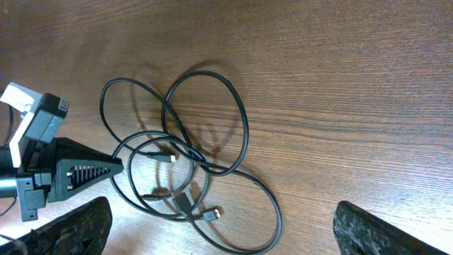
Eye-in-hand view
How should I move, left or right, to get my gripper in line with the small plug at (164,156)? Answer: left
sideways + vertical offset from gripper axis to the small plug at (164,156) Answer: left by 9 cm, down by 11 cm
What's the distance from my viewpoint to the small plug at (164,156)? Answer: about 35 cm
